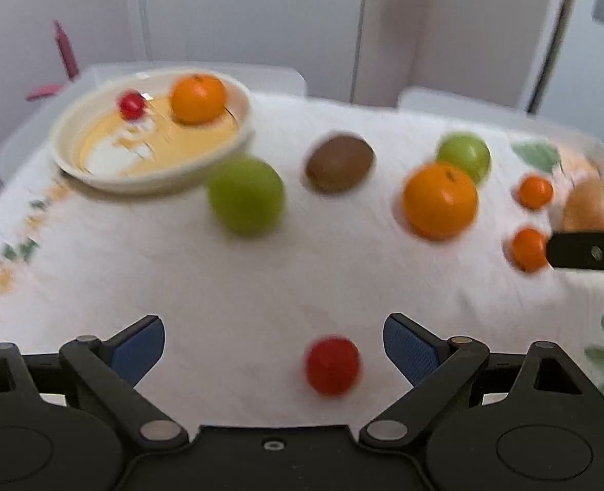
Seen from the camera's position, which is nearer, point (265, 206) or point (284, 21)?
point (265, 206)

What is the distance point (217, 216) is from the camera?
260mm

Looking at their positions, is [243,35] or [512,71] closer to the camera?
[512,71]

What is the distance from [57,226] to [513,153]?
0.460 meters

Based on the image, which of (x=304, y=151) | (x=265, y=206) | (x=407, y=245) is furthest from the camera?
(x=304, y=151)

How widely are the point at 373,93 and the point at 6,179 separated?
1215mm

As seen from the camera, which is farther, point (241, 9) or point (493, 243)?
point (241, 9)

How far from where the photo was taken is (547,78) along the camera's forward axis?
400mm

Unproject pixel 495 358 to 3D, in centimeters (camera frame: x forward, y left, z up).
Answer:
(9.2, -5.3, -3.1)

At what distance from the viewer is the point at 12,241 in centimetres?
25.1

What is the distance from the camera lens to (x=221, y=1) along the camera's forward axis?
3.477ft

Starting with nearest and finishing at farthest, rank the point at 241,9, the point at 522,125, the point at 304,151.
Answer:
the point at 304,151 → the point at 522,125 → the point at 241,9

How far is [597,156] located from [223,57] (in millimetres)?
1205

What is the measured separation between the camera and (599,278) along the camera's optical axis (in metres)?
0.271

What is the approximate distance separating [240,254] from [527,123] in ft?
1.179

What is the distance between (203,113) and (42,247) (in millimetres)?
191

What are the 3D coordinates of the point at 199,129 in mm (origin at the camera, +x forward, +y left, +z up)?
(353, 99, 112)

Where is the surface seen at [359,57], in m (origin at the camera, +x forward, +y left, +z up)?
(1.169, -0.200, 0.623)

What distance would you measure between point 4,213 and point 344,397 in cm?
31.3

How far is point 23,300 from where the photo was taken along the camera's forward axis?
22.2 centimetres

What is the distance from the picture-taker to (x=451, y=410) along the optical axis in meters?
0.072

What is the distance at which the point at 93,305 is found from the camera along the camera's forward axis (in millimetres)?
228

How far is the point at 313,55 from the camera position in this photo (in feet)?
3.887
